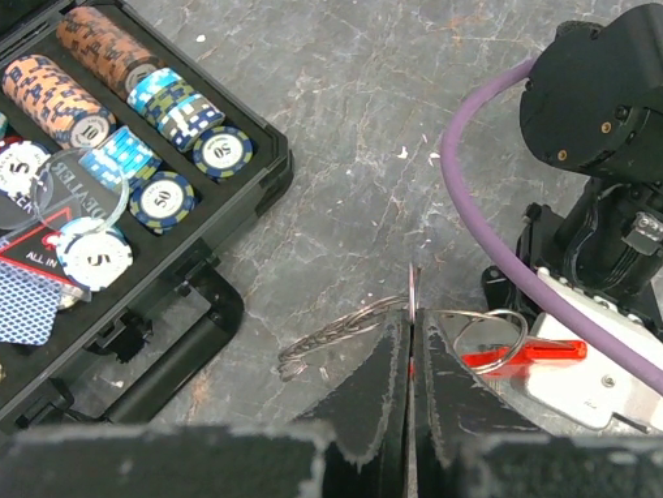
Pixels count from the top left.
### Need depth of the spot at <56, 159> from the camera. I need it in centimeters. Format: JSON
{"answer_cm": 38.9}

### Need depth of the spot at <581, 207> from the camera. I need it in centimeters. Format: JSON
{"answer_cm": 28.1}

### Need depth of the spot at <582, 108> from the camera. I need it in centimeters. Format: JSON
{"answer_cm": 20.2}

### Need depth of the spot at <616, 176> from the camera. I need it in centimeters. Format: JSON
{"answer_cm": 21.7}

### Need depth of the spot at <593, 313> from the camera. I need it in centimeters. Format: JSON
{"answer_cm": 25.3}

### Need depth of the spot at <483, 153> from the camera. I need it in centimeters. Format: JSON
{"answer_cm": 44.3}

